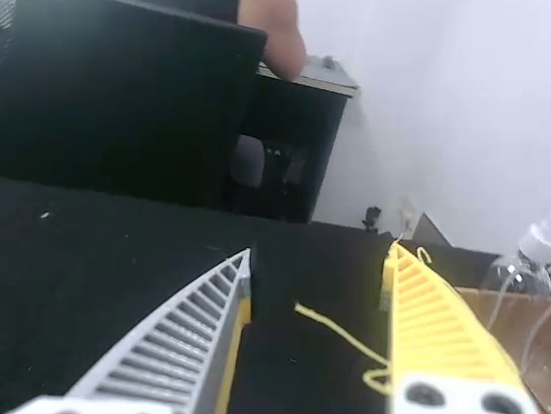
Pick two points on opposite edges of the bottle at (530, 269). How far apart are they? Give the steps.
Actual size ≈ 3.4 cm
Opposite edges: (514, 253), (550, 289)
Size in the image = √((550 - 514)² + (289 - 253)²) = 51 px
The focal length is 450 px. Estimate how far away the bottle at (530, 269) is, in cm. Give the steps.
Distance from the camera = focal length × actual size / size in the image = 450 × 3.4 / 51 = 30.0 cm
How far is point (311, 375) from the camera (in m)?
0.307
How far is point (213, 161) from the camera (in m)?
0.774
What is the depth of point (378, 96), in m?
1.627
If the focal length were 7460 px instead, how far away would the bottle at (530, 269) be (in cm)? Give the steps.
Distance from the camera = focal length × actual size / size in the image = 7460 × 3.4 / 51 = 497.3 cm
